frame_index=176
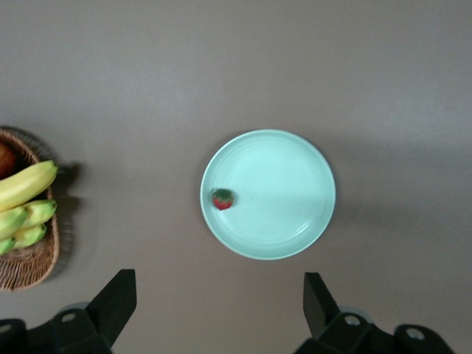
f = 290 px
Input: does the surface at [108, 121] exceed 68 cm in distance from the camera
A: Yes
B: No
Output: B
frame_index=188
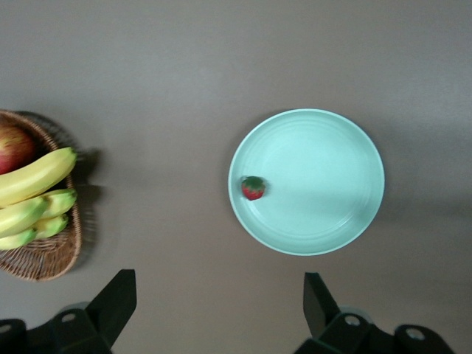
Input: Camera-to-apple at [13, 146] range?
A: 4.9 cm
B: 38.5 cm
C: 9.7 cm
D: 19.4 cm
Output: B
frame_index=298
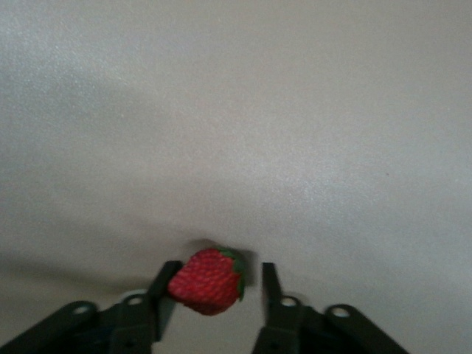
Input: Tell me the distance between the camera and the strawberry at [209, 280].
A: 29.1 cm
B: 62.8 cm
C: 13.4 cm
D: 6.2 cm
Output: C
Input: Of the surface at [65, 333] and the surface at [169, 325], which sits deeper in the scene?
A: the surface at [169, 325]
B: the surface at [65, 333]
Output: A
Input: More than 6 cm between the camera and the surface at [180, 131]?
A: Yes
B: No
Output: A
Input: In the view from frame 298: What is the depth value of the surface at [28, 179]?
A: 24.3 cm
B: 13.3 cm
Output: B
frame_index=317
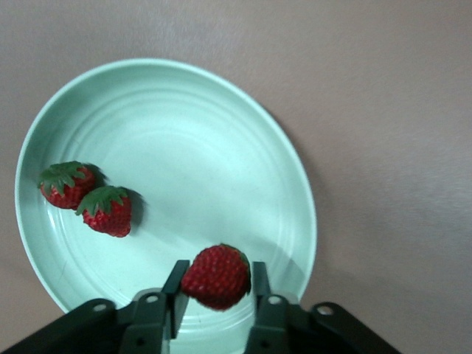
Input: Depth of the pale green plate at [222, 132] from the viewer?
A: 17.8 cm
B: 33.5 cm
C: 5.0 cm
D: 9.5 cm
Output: A
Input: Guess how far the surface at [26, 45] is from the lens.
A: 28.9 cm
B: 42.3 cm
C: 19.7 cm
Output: C
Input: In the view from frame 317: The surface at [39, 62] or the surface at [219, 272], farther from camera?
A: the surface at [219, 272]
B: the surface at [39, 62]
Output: B
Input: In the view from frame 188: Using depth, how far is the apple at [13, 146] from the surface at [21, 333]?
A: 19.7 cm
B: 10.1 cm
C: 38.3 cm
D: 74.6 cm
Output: C
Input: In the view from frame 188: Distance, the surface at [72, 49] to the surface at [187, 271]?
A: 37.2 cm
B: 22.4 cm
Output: A
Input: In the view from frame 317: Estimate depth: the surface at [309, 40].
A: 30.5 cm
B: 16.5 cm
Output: B
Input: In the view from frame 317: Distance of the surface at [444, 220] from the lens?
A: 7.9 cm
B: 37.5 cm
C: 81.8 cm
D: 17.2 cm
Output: D
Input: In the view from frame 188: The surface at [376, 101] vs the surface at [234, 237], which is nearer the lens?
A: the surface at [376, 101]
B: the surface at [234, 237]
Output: A
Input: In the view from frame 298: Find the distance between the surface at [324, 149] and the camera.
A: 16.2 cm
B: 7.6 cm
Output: A
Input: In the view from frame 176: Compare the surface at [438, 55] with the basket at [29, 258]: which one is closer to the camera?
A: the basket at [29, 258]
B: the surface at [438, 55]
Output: B
